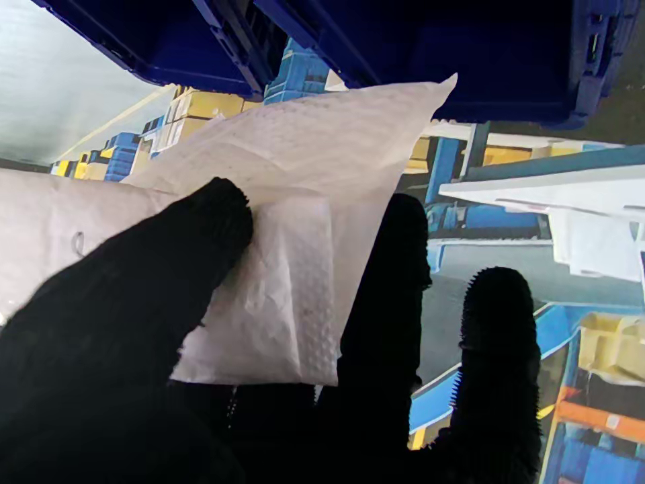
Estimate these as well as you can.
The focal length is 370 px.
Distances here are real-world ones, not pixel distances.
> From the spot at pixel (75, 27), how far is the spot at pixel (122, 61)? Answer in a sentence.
I'd say 87 mm.
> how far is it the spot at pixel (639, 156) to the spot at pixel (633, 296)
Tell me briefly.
~136 mm
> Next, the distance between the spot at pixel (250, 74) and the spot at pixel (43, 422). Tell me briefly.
roughly 438 mm
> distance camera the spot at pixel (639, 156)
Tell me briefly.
Estimated at 392 mm.
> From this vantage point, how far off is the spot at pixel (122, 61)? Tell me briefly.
Roughly 460 mm.
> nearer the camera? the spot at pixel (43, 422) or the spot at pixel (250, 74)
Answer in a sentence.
The spot at pixel (43, 422) is closer.
